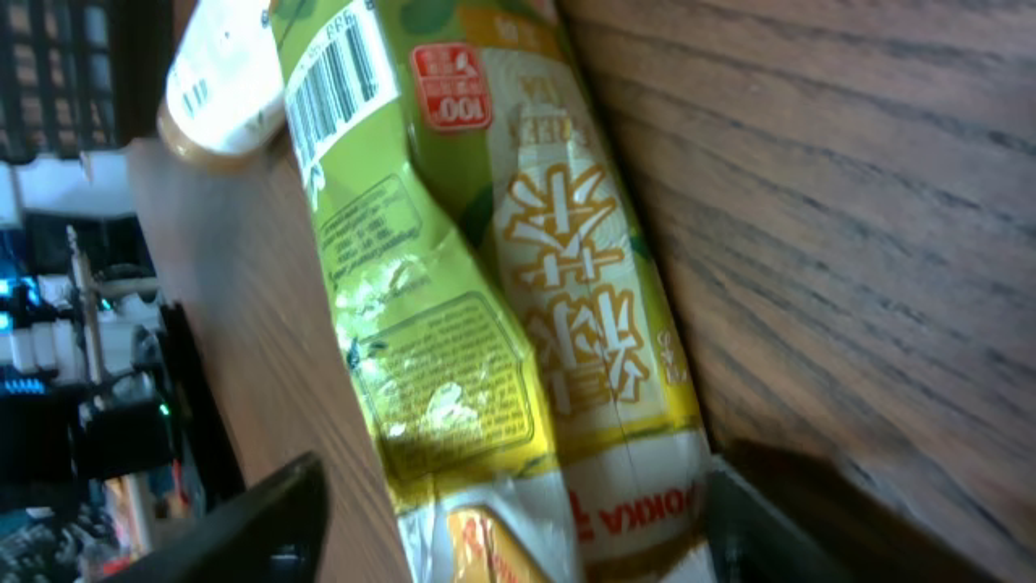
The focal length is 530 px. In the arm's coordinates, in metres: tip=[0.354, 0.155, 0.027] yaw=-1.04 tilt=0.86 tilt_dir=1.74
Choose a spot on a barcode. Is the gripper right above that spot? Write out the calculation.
Barcode: pixel (335, 89)
Where the gripper would land: (512, 481)
Gap right in the picture ≈ -0.031 m
Gap up in the picture ≈ 0.070 m
Picture right, in the arm's axes = (cos(yaw), sin(yaw)) = (cos(-1.04), sin(-1.04)) = (0.506, -0.862)
Picture up, in the arm's axes = (-sin(yaw), cos(yaw)) = (0.862, 0.506)
Move = gap right · picture right + gap up · picture up = -0.031 · (0.506, -0.862) + 0.070 · (0.862, 0.506) = (0.045, 0.062) m
Goal = tip + move = (0.354, 0.155) + (0.045, 0.062) = (0.399, 0.217) m
Distance to move = √(0.045² + 0.062²) = 0.077 m
Lined up (within 0.02 m)? 0.077 ≥ 0.02, so no
